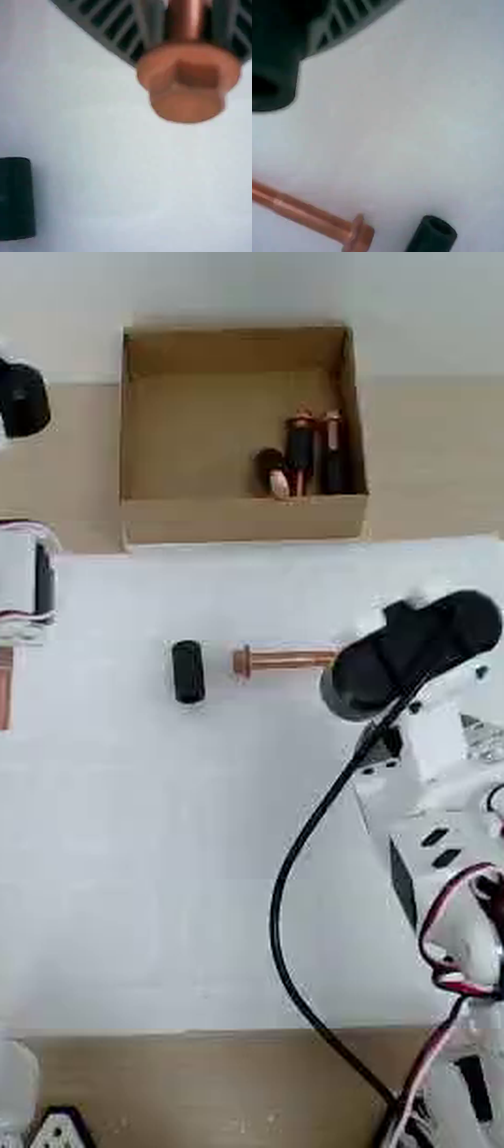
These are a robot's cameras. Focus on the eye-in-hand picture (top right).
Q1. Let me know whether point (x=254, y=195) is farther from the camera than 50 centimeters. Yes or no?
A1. no

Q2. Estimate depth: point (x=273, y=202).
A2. 20.7 centimeters

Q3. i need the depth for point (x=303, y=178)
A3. 22.1 centimeters

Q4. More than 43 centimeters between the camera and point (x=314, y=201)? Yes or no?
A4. no

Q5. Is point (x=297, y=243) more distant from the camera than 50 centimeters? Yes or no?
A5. no

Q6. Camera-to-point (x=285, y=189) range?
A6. 21.5 centimeters

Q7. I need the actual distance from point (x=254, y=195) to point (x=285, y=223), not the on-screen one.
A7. 3.8 centimeters

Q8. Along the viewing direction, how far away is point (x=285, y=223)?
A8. 20.5 centimeters

